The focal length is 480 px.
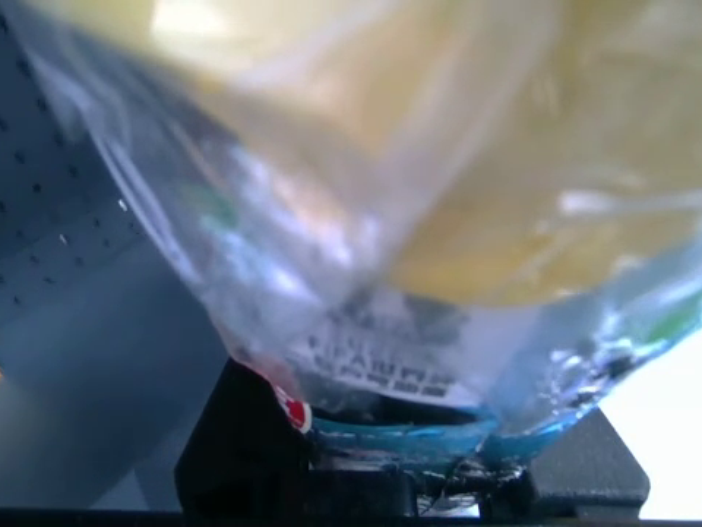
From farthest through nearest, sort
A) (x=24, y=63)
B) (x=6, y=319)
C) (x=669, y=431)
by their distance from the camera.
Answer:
(x=669, y=431) → (x=6, y=319) → (x=24, y=63)

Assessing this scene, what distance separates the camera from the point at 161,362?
1.096 ft

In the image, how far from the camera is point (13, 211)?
30.3 cm

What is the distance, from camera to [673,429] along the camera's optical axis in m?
0.489

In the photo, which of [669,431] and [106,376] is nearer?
[106,376]

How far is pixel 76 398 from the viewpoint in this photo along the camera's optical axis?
31.2 cm

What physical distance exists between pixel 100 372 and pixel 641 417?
49.6 centimetres

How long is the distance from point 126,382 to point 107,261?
112mm

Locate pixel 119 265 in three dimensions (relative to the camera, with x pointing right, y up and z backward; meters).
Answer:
(-0.186, -0.002, -0.385)

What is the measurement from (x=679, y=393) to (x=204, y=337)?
481 mm

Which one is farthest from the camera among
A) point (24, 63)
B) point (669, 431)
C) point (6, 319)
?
point (669, 431)

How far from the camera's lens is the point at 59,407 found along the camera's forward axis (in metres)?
0.307

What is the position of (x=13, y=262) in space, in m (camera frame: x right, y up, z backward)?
(-0.228, 0.000, -0.321)

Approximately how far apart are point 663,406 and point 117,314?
0.523 meters

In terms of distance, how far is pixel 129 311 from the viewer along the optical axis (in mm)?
358

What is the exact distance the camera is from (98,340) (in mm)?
341

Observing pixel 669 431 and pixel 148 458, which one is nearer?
pixel 148 458

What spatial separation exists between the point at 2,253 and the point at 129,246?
0.314ft

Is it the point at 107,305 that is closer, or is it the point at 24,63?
the point at 24,63

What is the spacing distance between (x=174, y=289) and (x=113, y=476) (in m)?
0.142

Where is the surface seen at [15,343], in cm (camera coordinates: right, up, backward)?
(-23.5, -5.6, -33.3)

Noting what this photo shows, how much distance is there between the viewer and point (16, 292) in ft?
1.097

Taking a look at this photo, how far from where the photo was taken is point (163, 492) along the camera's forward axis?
279mm
